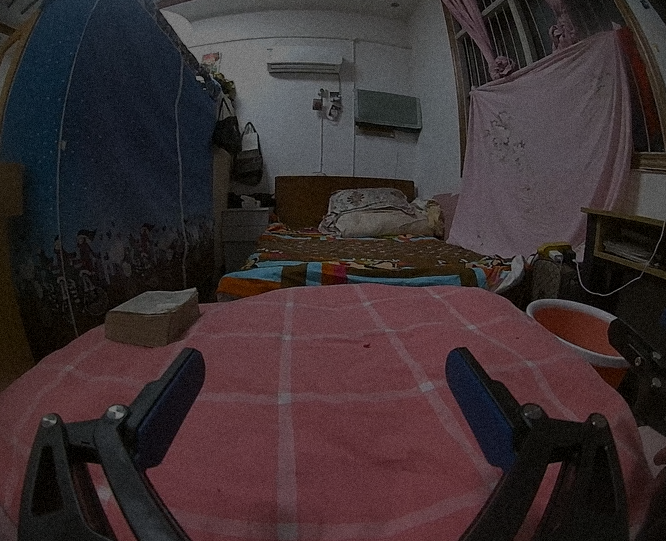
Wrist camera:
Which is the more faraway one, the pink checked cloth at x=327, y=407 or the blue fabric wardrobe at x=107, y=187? blue fabric wardrobe
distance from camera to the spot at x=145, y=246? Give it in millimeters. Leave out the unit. 906
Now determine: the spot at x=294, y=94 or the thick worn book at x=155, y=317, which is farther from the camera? spot at x=294, y=94
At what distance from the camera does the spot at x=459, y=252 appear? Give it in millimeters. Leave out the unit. 1581
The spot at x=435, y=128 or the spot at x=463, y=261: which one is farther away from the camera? spot at x=435, y=128
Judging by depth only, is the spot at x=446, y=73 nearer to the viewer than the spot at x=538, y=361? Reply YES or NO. NO
